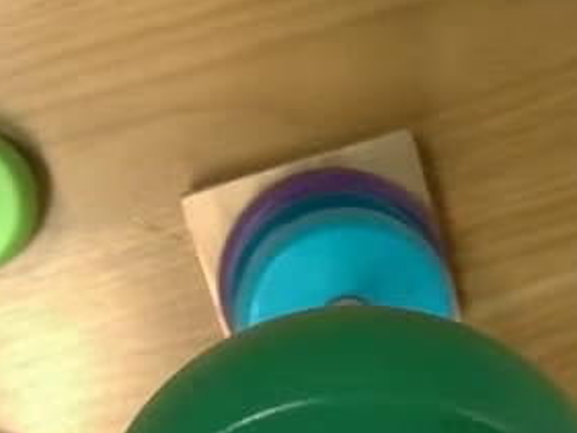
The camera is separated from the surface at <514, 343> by 312 millimetres.
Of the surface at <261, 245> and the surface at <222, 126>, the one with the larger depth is the surface at <222, 126>.
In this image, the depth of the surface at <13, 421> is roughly 308 millimetres.
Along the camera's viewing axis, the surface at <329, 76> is 295 millimetres out.
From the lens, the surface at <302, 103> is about 296 millimetres away.
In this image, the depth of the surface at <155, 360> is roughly 307 millimetres.
